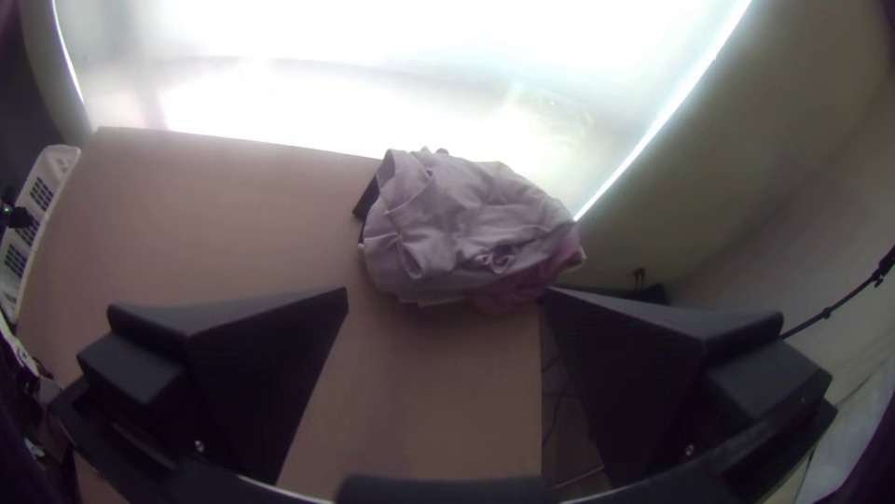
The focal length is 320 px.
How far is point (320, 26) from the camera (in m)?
0.503
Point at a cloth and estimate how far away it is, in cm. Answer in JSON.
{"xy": [464, 226], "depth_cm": 44.7}
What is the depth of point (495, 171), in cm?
51.9
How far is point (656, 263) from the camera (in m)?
1.232
